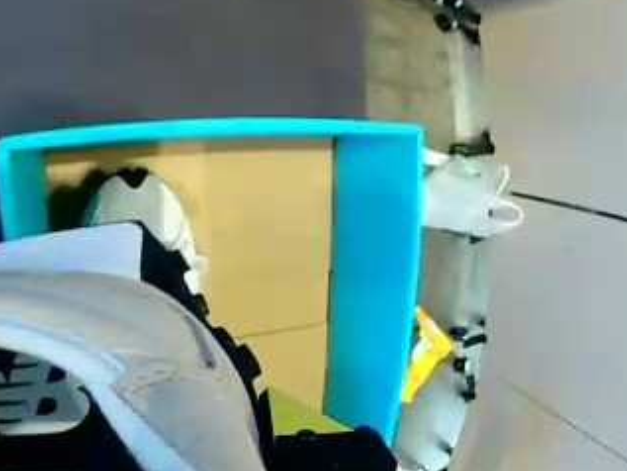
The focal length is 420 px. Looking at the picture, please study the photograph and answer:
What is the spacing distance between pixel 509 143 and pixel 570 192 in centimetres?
32.3

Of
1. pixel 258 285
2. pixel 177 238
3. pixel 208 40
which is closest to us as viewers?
pixel 177 238

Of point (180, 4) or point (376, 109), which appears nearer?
point (180, 4)

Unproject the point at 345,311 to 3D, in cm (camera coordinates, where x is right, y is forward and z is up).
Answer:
(3.5, 44.2, -8.1)

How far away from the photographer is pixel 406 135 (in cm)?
32.2

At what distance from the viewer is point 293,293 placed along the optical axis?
1.471 feet

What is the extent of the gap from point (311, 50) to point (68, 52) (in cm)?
24.2

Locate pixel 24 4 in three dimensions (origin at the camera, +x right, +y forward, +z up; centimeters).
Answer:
(-25.1, 26.7, 21.5)

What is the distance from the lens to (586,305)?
1236 millimetres

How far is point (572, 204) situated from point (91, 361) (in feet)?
4.925

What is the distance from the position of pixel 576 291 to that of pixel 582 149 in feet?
1.600

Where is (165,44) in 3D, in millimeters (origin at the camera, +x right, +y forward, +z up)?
(-131, 339, 178)

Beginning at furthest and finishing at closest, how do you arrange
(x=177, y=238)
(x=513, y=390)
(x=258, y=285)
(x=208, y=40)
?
(x=513, y=390)
(x=258, y=285)
(x=208, y=40)
(x=177, y=238)

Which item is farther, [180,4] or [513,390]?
[513,390]

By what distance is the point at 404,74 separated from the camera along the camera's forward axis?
138.2 centimetres

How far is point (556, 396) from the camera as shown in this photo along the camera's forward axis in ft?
4.506

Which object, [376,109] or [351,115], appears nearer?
[351,115]

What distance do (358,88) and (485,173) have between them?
3.666ft

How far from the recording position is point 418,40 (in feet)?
4.543

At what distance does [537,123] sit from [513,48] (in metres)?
0.286

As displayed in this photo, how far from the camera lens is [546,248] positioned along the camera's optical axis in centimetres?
138.2

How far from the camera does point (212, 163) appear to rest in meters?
0.379

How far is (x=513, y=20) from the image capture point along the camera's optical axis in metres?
1.248
